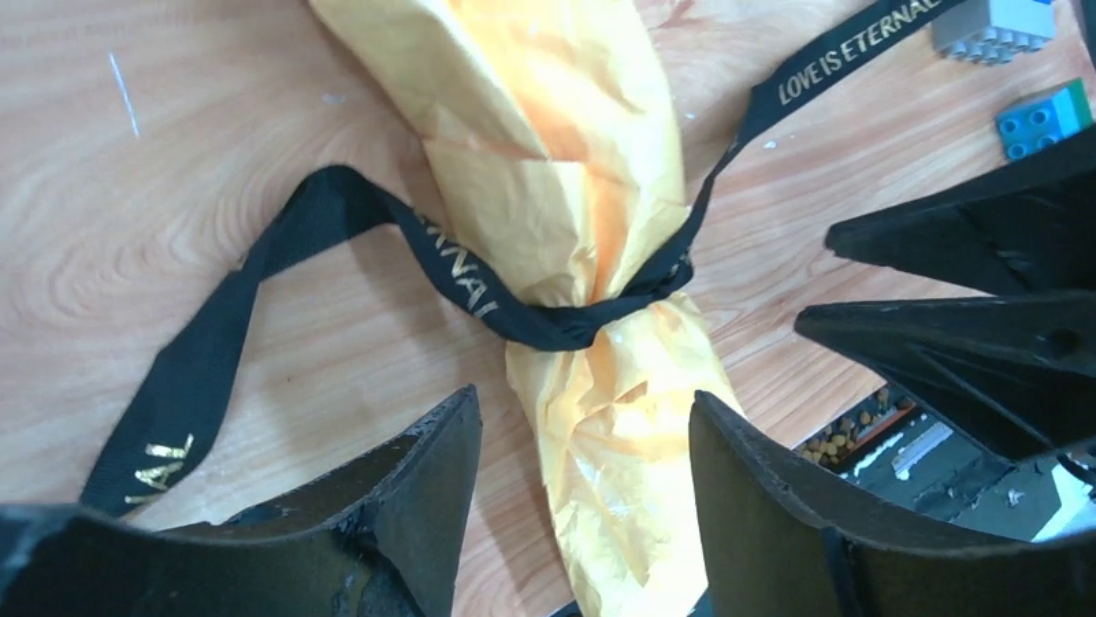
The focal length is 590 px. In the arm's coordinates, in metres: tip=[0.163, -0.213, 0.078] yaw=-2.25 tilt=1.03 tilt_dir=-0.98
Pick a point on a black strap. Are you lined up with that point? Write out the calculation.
Black strap: at (167, 430)
Where the gripper would land if lowered vertically: (535, 398)
Offset right in the picture ≈ -0.096 m
Offset up in the picture ≈ -0.009 m
Picture right, in the arm's axes = (cos(yaw), sin(yaw)) = (cos(-2.25), sin(-2.25)) = (-0.628, -0.778)
Picture up, in the arm's axes = (-sin(yaw), cos(yaw)) = (0.778, -0.628)
Move = offset right × picture right + offset up × picture up = -0.096 × (-0.628, -0.778) + (-0.009) × (0.778, -0.628) = (0.053, 0.080) m
Target = tip + move = (0.163, -0.213) + (0.053, 0.080) = (0.216, -0.133) m
Distance to move = √(0.053² + 0.080²) = 0.096 m
Lined up (within 0.02 m)? 0.096 ≥ 0.02, so no
